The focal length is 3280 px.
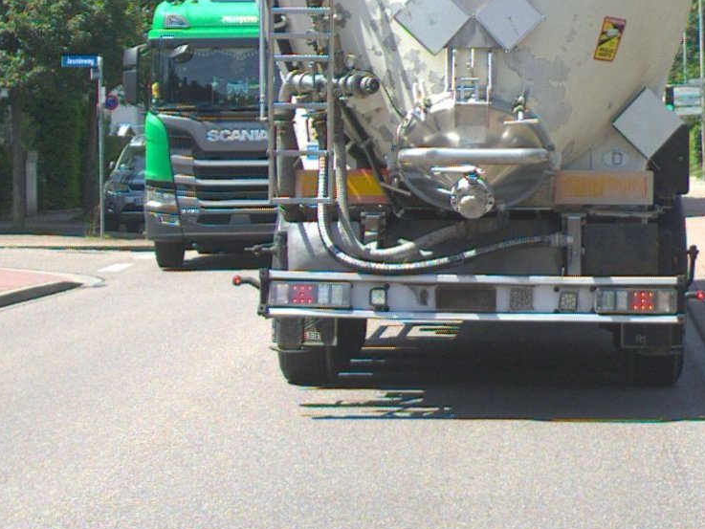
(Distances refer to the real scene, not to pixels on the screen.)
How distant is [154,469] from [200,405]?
12.9ft

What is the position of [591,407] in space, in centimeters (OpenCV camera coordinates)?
(139, 83, 1907)

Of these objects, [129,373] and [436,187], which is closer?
[436,187]

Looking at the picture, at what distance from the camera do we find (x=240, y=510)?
13788 millimetres

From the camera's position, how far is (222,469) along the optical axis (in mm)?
15493

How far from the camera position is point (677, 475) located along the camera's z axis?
15384 mm

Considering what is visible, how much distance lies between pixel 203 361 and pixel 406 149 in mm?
5462

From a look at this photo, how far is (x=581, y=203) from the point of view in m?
18.1

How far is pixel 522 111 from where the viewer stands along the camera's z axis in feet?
57.3

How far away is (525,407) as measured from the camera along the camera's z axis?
19.1 metres

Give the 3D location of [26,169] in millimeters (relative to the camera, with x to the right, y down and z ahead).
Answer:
(-6023, -1737, 60625)

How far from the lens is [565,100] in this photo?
1765 centimetres

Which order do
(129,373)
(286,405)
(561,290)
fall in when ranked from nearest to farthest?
(561,290) → (286,405) → (129,373)

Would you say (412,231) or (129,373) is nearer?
(412,231)

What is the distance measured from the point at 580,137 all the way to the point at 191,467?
134 inches

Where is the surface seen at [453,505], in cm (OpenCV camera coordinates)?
(44, 103, 1420)

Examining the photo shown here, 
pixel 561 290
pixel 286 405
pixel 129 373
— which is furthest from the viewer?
pixel 129 373

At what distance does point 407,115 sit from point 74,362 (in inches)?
252

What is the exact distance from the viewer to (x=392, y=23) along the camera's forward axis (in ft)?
57.9

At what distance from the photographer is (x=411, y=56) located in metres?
17.7

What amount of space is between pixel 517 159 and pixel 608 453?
1.73 meters

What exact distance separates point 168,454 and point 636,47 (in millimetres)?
3650
